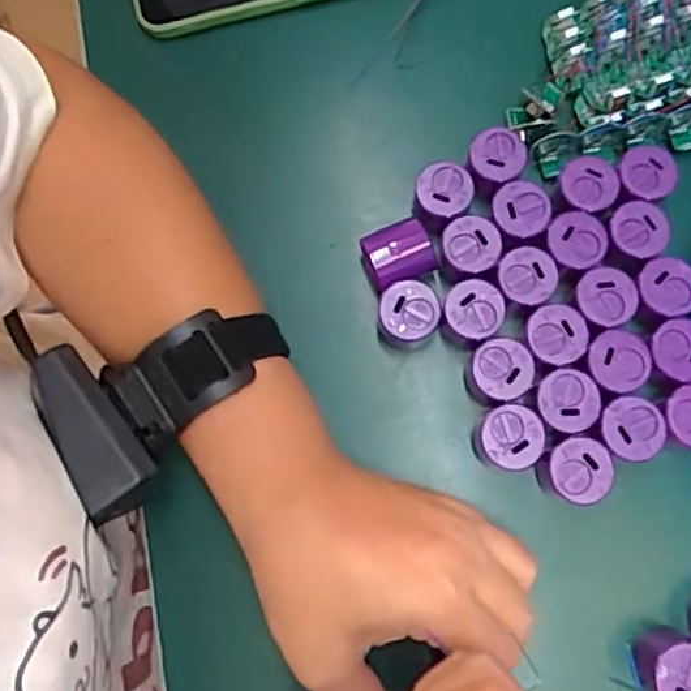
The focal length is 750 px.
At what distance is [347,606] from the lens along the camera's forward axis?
11.53 inches

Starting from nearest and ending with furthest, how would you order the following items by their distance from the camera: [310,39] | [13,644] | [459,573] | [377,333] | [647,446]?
[13,644] < [459,573] < [647,446] < [377,333] < [310,39]

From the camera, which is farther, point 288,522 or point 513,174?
point 513,174

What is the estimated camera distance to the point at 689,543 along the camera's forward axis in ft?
1.16

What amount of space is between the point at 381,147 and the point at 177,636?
25.4 cm

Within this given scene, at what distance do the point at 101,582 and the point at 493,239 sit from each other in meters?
0.22

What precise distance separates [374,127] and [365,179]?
0.03 m

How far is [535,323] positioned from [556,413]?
0.135ft

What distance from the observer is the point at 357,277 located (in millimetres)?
378

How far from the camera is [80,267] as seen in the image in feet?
1.05

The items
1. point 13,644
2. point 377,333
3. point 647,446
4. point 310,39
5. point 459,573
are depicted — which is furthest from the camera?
point 310,39

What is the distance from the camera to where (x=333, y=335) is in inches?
14.68

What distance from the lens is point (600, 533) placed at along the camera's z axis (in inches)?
14.16

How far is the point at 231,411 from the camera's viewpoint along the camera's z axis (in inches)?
12.10

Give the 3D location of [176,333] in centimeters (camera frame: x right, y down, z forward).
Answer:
(-6.7, -0.6, 30.7)

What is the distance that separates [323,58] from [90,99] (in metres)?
0.14

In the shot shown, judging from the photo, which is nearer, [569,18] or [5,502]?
[5,502]

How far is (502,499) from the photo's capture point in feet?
1.19

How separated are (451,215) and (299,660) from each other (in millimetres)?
200

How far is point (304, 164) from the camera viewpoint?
15.66 inches

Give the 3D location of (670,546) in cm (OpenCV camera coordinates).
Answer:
(15.3, 9.3, 35.4)

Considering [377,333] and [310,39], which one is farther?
[310,39]

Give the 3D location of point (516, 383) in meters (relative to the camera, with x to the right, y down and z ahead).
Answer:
(0.077, 0.017, 0.335)
